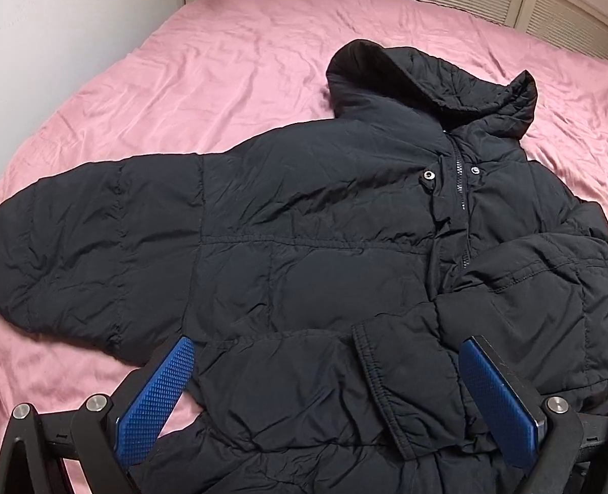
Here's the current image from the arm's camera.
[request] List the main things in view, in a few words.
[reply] Black puffer jacket, pink sheet, bed, wall, gripper fingers
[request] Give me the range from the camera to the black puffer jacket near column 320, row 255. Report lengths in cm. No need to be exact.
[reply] 28 cm
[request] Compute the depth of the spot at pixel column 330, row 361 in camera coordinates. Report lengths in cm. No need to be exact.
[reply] 22 cm
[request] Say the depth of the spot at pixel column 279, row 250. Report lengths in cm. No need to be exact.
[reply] 28 cm
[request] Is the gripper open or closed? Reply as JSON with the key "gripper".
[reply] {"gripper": "open"}
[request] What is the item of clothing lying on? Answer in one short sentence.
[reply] The black jacket is lying on a bed with a pink sheet.
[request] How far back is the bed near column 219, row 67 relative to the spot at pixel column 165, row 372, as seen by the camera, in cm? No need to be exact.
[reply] 43 cm
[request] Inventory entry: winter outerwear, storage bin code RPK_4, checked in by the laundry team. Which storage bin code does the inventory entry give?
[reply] RPK_4
